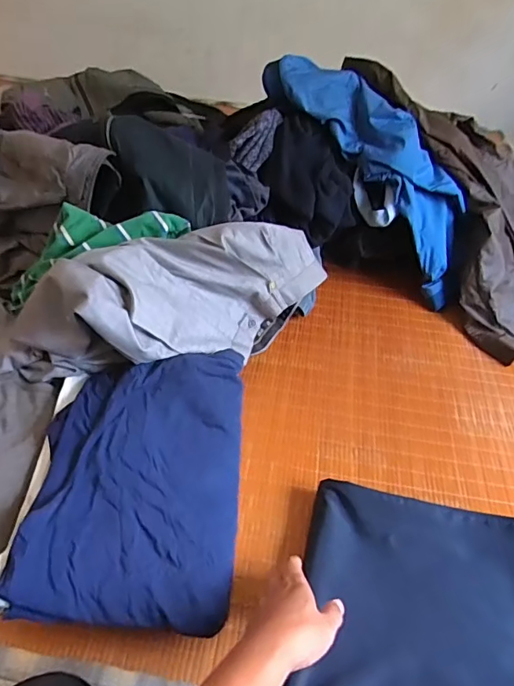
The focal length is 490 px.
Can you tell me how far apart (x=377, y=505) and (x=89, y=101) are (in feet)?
4.429

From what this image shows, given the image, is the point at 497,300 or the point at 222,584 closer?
the point at 222,584

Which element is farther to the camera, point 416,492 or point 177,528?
point 416,492

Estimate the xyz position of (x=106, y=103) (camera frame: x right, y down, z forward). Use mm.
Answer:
(-427, -678, 1390)

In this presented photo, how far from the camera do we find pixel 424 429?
31.38 inches

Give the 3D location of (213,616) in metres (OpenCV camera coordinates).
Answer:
(-0.048, 0.300, 0.538)

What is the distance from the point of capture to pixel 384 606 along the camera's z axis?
572mm

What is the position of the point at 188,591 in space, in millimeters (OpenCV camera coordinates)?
(-77, 276, 546)

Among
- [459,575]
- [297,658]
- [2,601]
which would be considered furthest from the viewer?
[459,575]

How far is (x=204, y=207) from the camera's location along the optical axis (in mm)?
852

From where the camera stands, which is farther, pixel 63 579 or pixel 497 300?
pixel 497 300

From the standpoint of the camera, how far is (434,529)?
62.1cm

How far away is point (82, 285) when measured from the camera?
0.684 metres

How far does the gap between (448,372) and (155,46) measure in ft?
5.557

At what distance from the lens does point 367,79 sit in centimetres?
102.6

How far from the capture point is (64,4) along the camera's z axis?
1.809 m

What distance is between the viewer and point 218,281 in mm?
804

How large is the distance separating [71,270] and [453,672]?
2.229ft

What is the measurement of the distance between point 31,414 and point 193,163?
48.9 centimetres

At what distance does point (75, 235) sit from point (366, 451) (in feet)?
1.912

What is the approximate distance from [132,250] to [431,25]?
50.92 inches

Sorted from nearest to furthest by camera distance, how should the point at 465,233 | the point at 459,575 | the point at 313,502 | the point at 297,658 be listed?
the point at 297,658, the point at 459,575, the point at 313,502, the point at 465,233

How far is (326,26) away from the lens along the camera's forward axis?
1624 mm
